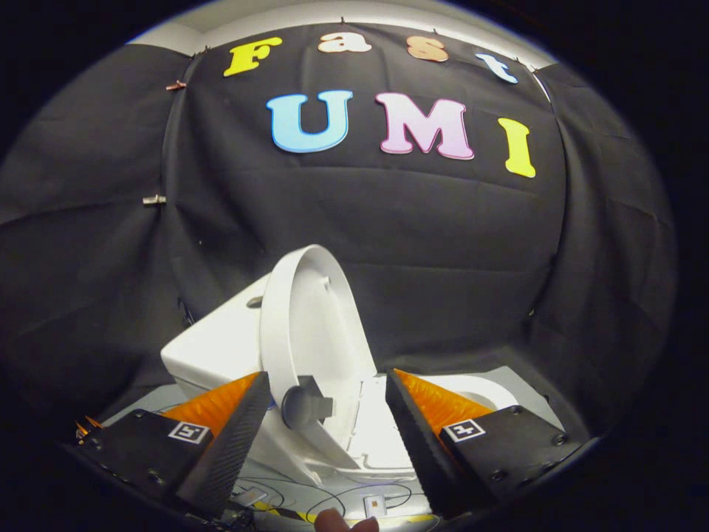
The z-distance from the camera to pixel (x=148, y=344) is 0.74 meters.
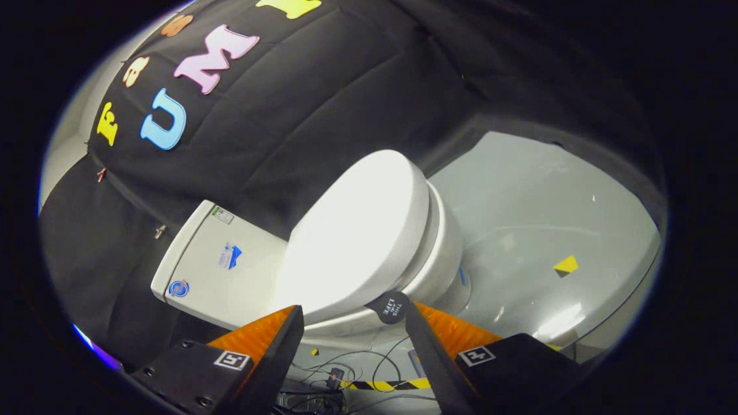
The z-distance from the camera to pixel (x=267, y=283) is 0.47 meters.
